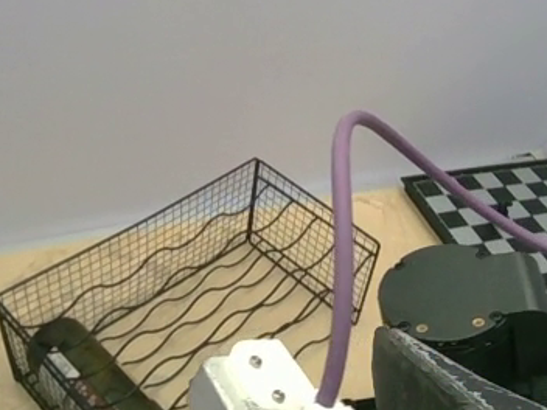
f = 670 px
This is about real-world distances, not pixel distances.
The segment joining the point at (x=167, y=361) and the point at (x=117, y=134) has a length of 30.0 cm.
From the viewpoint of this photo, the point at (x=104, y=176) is 89.5 cm away.
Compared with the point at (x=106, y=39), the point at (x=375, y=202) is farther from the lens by 27.1 cm.
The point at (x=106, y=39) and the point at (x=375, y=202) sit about 48.2 cm from each other.
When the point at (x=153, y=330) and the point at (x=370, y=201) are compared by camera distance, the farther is the point at (x=370, y=201).
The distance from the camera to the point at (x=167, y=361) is 77.3 cm.
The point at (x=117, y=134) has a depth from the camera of 86.0 cm.
